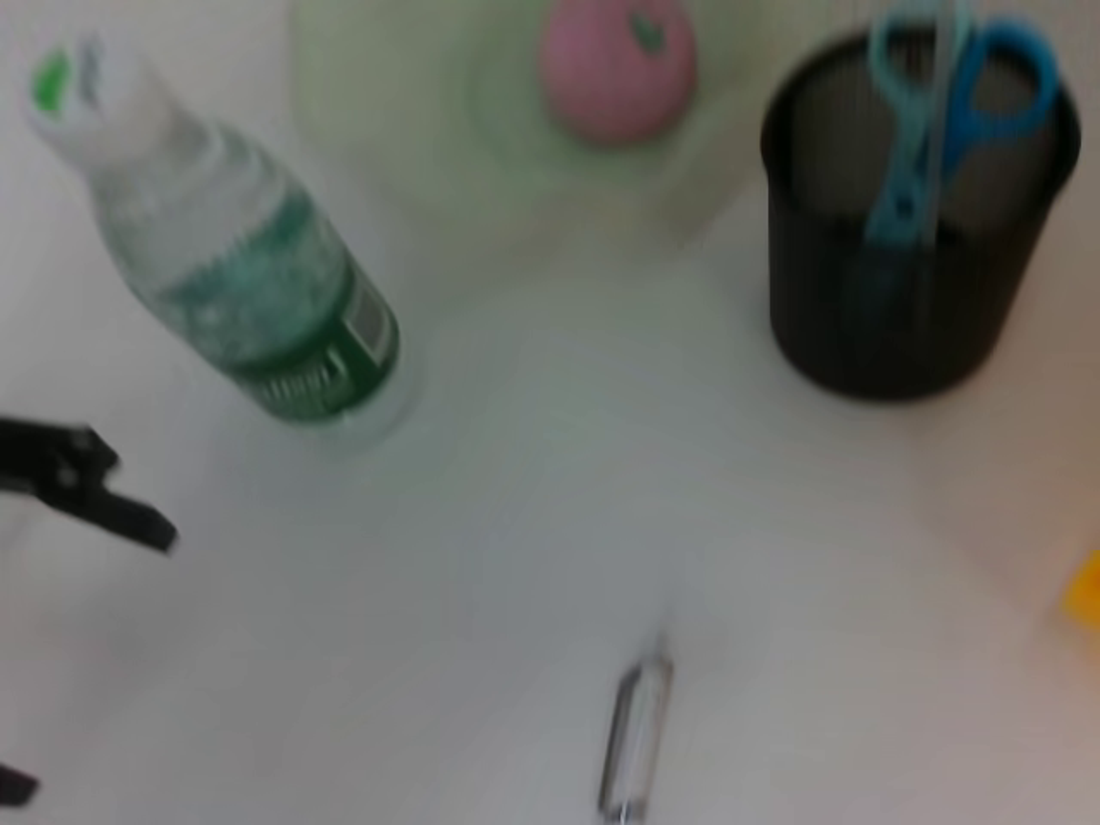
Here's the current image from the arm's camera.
### Please work out how wide the bottle at column 219, row 241 is. (in mm) Tell me briefly.
Best guess: 56 millimeters.

